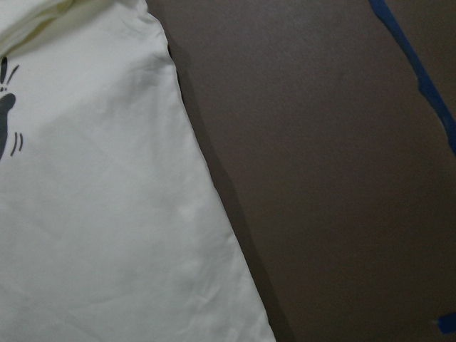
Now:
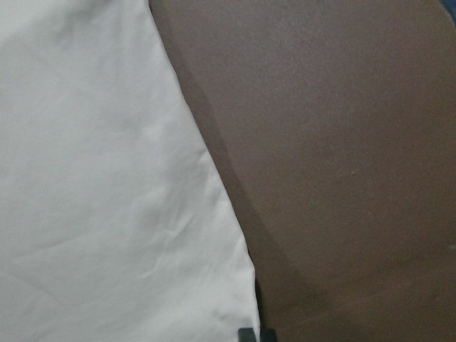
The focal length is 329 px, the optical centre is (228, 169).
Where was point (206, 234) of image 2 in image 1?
[233, 301]
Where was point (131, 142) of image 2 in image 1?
[168, 218]
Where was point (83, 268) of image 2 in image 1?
[130, 325]
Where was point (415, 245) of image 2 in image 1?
[404, 319]
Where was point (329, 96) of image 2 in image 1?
[335, 188]
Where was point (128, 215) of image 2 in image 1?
[167, 281]
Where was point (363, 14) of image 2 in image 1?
[363, 117]
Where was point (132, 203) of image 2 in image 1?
[170, 271]
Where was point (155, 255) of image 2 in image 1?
[190, 317]
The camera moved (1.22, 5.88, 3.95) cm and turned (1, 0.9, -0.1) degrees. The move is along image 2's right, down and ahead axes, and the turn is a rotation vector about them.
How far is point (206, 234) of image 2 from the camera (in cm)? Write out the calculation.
Same point in image 1: (233, 301)
Lens distortion: small
With the camera's turn undone = (233, 301) rotated by (-1, -0.9, 0.1) degrees = (228, 308)
Parallax in y = 308 − 234 = 74 px
Pixels from centre = 308 − 169 = 139 px
Depth = (focal length × move down − pixels from centre × move ahead) ÷ parallax = (329 × 5.88 − 139 × 3.95) ÷ 74 = (1934.52 − 549.05) ÷ 74 = 1385.47 ÷ 74 = 18.7 cm
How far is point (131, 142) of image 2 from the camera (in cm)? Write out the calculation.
Same point in image 1: (168, 218)
Lens distortion: small
With the camera's turn undone = (168, 218) rotated by (-1, -0.9, 0.1) degrees = (162, 224)
Parallax in y = 224 − 142 = 82 px
Pixels from centre = 224 − 169 = 55 px
Depth = (focal length × move down − pixels from centre × move ahead) ÷ parallax = (329 × 5.88 − 55 × 3.95) ÷ 82 = (1934.52 − 217.25) ÷ 82 = 1717.27 ÷ 82 = 20.9 cm
